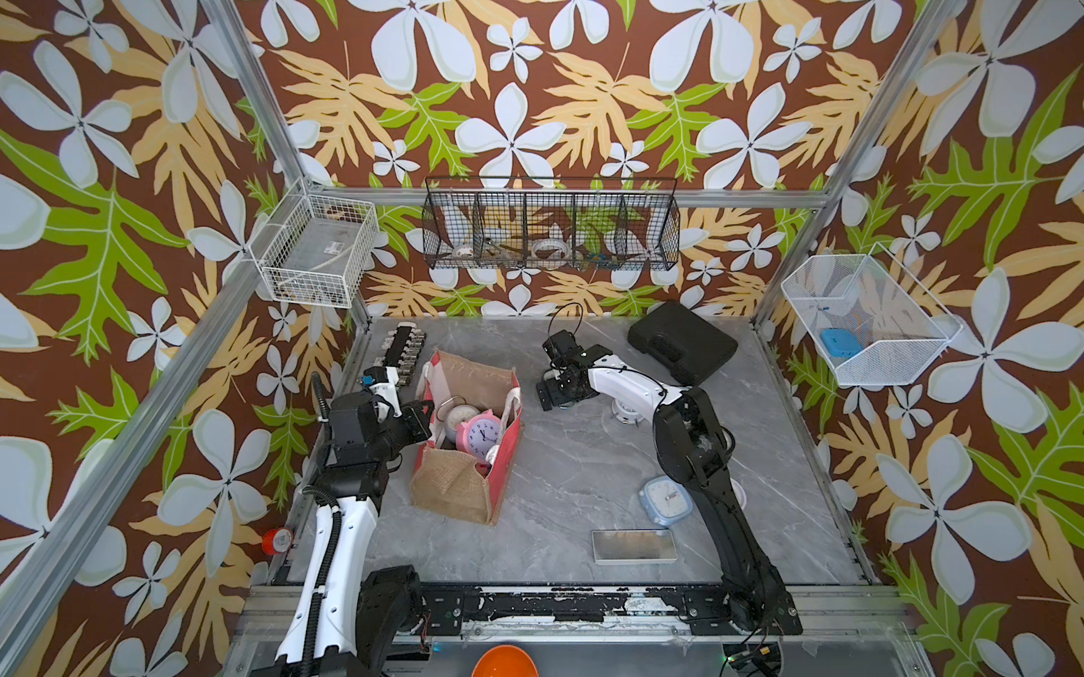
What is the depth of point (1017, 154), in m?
0.58
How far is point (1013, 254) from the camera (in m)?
0.58
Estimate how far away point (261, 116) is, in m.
0.80
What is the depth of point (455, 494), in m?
0.74
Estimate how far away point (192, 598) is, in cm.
64.5
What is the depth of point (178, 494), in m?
0.61
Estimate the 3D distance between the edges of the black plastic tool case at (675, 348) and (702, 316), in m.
0.15
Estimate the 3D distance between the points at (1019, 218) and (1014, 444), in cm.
31.3
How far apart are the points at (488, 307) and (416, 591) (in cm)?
77.5
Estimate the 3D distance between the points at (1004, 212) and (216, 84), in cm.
124.8
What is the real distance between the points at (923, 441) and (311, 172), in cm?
131.2
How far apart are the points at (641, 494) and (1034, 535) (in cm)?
54.7
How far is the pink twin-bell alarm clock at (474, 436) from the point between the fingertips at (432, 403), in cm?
11.6
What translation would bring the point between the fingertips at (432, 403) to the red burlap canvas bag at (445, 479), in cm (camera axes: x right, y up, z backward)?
3.4, -13.8, 3.4
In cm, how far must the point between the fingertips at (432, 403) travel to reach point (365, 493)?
27.9
